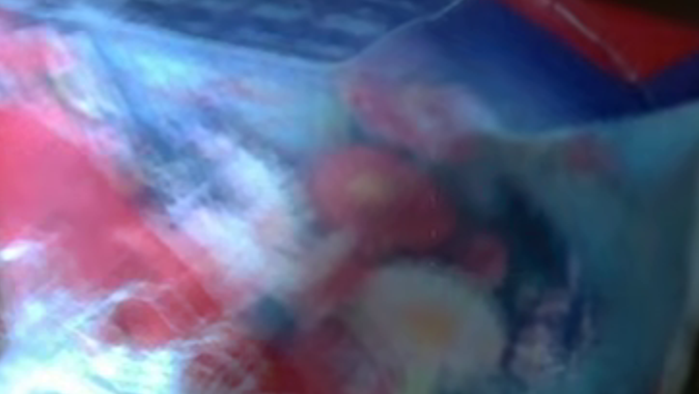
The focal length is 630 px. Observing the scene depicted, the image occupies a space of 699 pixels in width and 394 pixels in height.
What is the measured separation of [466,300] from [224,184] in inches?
1.29

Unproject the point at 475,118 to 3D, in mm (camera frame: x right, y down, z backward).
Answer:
(14, -8, -67)

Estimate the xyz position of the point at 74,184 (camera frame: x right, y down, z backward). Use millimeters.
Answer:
(-38, -2, -92)

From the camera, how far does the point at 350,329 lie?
7.6cm

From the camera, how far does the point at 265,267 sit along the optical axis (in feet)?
0.259

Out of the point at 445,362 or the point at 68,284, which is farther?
the point at 68,284

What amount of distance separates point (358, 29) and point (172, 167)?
2.9 cm

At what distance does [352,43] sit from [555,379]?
0.156 feet

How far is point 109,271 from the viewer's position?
9.2 centimetres

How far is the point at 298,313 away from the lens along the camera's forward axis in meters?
0.078

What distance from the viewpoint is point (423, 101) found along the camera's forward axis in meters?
0.069

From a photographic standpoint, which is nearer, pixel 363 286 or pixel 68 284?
pixel 363 286

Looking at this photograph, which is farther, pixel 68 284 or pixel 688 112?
pixel 68 284

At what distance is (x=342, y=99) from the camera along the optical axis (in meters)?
0.072

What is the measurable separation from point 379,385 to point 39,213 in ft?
0.188

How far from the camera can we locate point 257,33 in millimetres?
80

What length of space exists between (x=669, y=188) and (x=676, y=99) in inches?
0.41

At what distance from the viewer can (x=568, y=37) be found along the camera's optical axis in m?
0.077

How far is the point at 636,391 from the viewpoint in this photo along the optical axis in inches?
3.01

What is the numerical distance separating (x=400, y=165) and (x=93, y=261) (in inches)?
1.95

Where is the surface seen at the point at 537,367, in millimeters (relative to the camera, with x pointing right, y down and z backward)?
(23, 21, -73)
